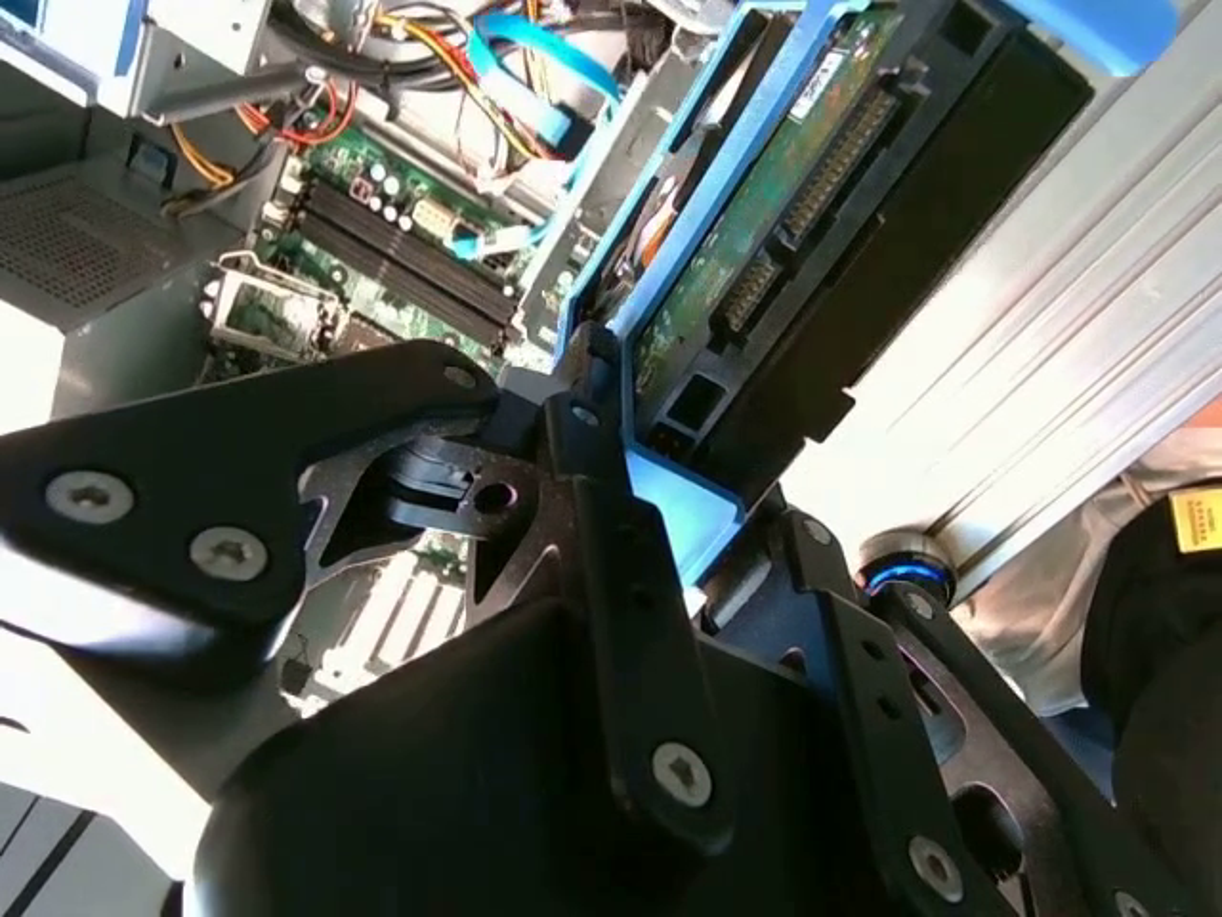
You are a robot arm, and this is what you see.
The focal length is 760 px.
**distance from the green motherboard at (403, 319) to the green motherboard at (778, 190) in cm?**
36.8 cm

